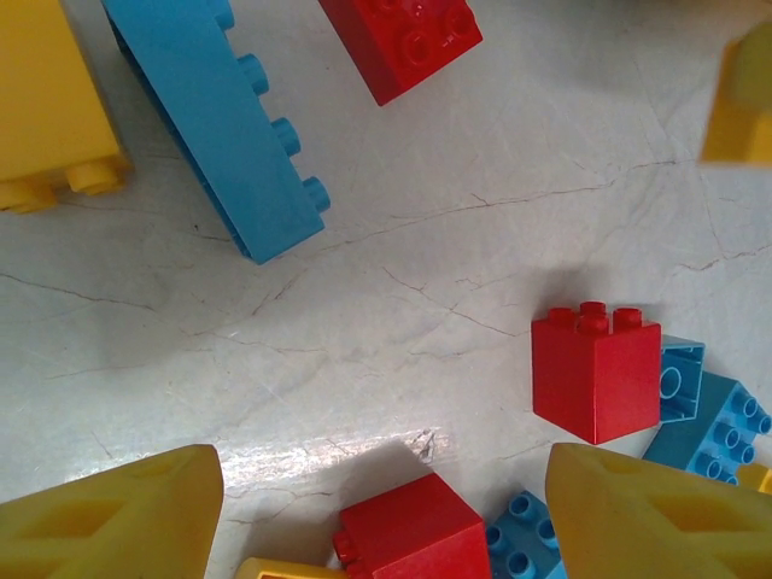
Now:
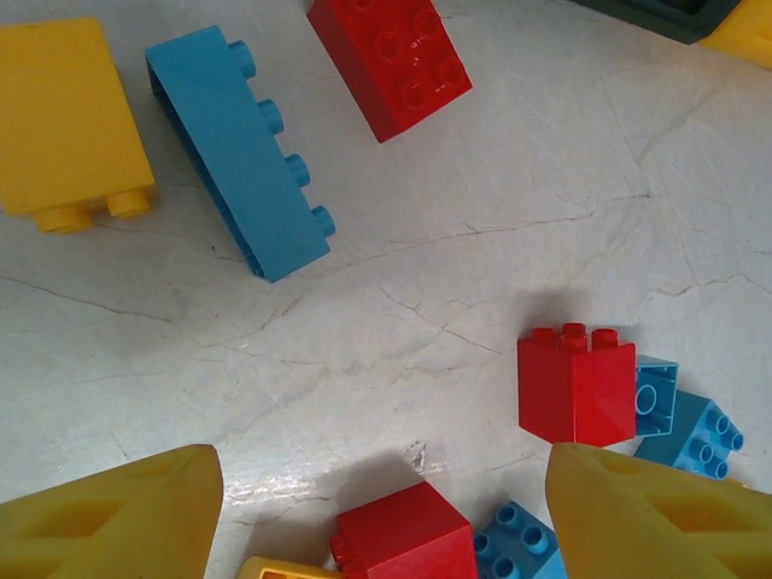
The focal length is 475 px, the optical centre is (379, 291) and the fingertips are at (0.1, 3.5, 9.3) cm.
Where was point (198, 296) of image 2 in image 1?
[181, 280]
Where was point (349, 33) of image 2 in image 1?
out of view
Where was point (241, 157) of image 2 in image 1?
[220, 121]
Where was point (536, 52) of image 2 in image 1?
[553, 0]
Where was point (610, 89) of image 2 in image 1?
[635, 42]
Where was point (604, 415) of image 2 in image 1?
[627, 400]
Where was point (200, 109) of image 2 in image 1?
[170, 65]
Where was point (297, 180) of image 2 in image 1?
[285, 148]
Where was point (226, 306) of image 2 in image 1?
[212, 291]
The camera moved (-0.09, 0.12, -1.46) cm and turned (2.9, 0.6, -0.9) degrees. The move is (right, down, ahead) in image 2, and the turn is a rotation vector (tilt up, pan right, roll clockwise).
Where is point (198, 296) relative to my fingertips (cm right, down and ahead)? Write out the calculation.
In image 1: (181, 280)
Lens distortion: small
With the camera's turn undone = (181, 280) rotated by (-2.9, -0.6, 0.9) degrees = (175, 301)
Disparity in x = 175 - 198 = -23 px
Pixels from centre = 175 - 379 = -204 px
Depth = (focal length * move right - pixels from centre * move ahead) / disparity = (475 * (-0.09) - (-204) * (-1.46)) / (-23) = (-42.75 - 297.84) / (-23) = -340.59 / (-23) = 14.8 cm
Right of the camera = (x - centre x) * depth / focal length = (198 - 379) * 14.8 / 475 = -5.6 cm
Down from the camera = (y - centre y) * depth / focal length = (296 - 291) * 14.8 / 475 = 0.2 cm
Offset = (right, down, depth) - fingertips = (-5.6, 0.2, 14.8) - (0.1, 3.5, 9.3) = (-5.7, -3.3, 5.5) cm
Between the fingers? no
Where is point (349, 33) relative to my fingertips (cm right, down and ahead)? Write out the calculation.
In image 1: out of view, so can't triangulate
Depth by eye ~ 14.1 cm
Right of the camera = (x - centre x) * depth / focal length = (349 - 379) * 14.1 / 475 = -0.9 cm
Down from the camera = (y - centre y) * depth / focal length = (33 - 291) * 14.1 / 475 = -7.7 cm
Offset = (right, down, depth) - fingertips = (-0.9, -7.7, 14.1) - (0.1, 3.5, 9.3) = (-1.0, -11.2, 4.8) cm
Between the fingers? no
